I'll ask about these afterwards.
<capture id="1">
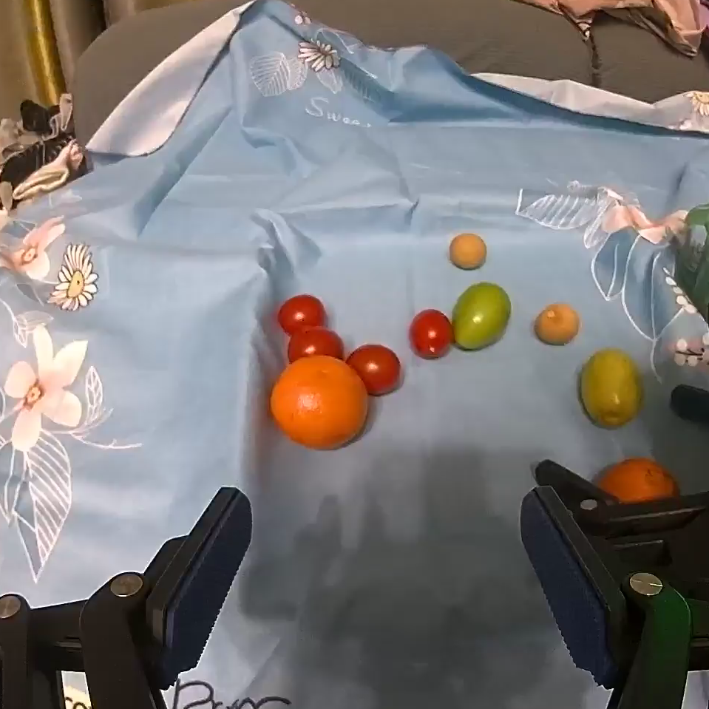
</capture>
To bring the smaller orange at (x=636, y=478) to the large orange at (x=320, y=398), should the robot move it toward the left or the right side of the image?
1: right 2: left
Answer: 2
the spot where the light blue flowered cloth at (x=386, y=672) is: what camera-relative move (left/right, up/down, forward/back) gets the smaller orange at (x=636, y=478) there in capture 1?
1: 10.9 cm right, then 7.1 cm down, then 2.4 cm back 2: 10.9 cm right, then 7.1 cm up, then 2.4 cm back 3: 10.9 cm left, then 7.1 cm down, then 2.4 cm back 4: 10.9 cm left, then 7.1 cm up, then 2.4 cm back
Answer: 3
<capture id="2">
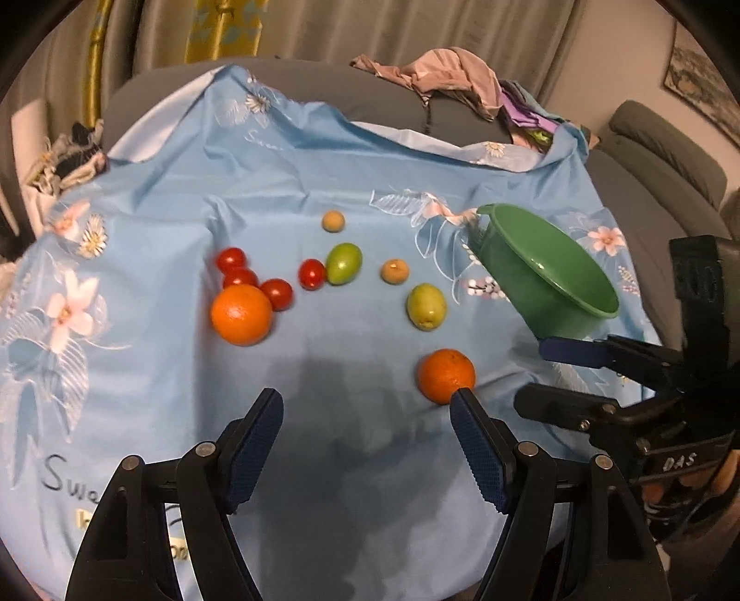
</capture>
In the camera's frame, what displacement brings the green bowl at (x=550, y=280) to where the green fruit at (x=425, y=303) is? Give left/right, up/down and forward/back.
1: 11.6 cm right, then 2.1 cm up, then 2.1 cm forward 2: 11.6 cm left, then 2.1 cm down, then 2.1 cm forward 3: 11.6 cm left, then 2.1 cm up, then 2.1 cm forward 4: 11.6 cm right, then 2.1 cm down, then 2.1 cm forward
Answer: 2
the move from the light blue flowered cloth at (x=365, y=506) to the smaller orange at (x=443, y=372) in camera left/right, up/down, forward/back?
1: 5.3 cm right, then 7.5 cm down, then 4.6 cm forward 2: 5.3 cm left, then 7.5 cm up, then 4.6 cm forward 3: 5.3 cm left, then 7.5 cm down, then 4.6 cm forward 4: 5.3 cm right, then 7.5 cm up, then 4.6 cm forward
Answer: 4
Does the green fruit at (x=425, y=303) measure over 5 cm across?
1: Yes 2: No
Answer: 2
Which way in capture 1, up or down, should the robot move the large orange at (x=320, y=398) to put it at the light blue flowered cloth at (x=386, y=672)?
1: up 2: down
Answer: 2
